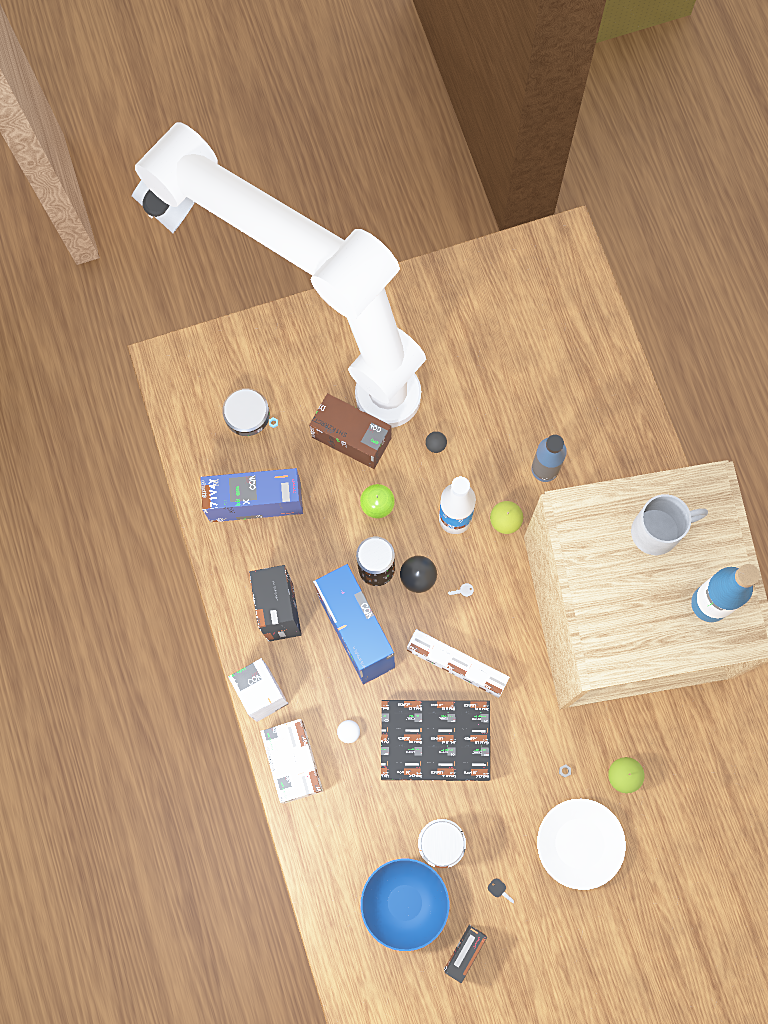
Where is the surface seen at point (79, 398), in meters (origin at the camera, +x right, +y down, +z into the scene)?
(-0.778, -0.290, 3.325)

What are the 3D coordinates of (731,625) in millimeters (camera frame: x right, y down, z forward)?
(538, 176, 2013)

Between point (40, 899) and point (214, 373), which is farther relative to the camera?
point (40, 899)

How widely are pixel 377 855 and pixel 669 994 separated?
53.7 cm

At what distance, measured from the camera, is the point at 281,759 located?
7.223ft

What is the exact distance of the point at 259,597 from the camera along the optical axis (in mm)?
2168

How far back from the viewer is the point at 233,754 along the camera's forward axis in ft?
10.183

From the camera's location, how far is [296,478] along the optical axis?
7.535 feet

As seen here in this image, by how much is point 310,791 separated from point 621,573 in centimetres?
63.9

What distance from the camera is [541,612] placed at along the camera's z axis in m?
2.302

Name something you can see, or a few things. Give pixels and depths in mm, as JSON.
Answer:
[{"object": "mug", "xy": [663, 524], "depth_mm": 2049}]

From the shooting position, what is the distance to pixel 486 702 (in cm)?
224.6

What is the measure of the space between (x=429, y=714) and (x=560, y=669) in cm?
24.0

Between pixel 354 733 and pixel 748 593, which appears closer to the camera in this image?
pixel 748 593

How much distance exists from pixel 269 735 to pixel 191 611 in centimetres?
102.4

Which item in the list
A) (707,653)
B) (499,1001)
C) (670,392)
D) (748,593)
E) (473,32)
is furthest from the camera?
(670,392)

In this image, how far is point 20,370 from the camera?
3346 mm

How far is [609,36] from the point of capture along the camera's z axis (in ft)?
11.596
